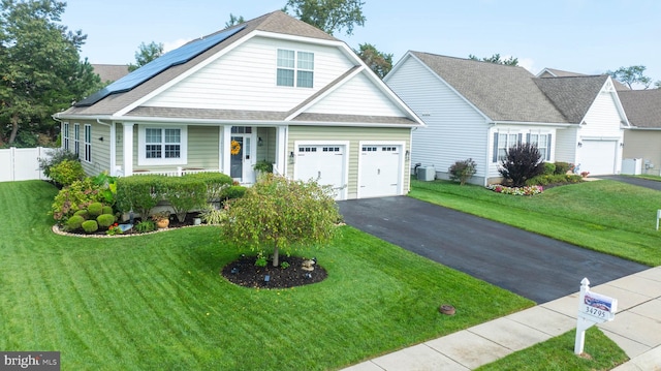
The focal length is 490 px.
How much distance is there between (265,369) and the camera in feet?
21.7

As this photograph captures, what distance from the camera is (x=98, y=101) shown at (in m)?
19.0

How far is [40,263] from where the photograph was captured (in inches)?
410

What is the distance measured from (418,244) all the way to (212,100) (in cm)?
841

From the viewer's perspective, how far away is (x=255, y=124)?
54.2 ft

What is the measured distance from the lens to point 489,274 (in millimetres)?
11039

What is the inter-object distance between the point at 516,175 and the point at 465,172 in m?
2.37

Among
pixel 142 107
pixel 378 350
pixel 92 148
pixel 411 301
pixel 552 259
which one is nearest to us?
pixel 378 350

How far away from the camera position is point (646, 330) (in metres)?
8.48

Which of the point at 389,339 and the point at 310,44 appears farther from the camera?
the point at 310,44

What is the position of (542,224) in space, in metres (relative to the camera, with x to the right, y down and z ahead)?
(7.22, 1.33, 16.61)

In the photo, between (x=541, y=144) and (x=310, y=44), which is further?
(x=541, y=144)

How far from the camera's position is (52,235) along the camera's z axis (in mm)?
12641

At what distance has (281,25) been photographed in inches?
714

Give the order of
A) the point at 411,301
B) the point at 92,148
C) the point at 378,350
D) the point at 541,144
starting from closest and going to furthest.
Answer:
the point at 378,350 < the point at 411,301 < the point at 92,148 < the point at 541,144

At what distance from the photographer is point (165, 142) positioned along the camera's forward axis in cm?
1577

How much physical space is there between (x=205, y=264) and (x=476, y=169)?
56.0 feet

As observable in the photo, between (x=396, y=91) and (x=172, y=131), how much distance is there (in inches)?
640

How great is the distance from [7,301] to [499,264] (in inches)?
405

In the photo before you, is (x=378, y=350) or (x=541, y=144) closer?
(x=378, y=350)

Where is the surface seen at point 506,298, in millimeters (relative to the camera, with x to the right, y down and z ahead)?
(3462, 2214, 9602)

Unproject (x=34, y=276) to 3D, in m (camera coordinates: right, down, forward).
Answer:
(-5.84, 1.79, 9.64)

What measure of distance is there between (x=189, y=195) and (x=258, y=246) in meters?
4.45
